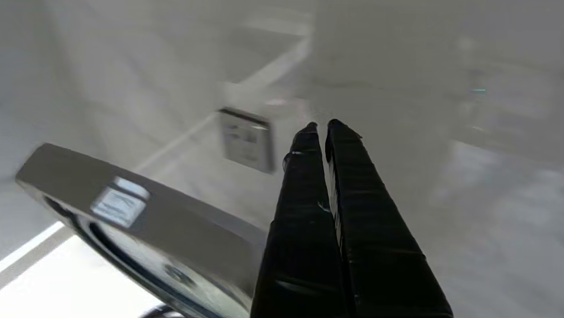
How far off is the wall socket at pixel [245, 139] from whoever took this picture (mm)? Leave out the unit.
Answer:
540
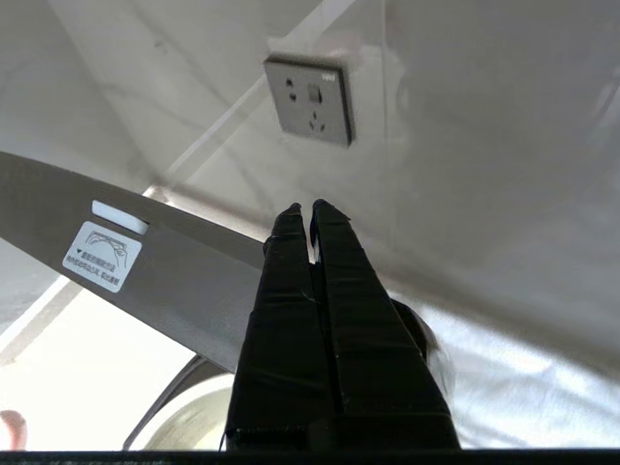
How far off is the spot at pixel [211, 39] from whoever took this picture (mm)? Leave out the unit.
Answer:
412
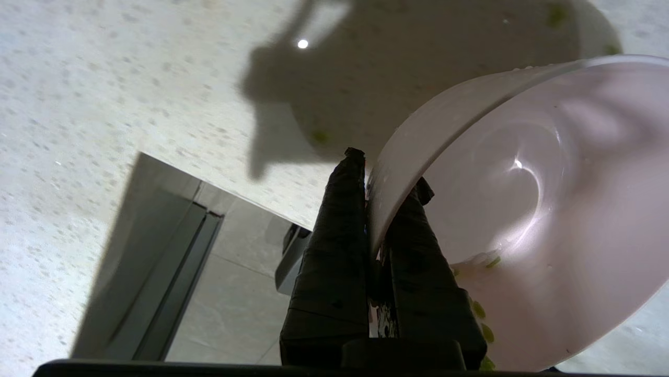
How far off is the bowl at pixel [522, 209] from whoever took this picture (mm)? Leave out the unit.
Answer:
170
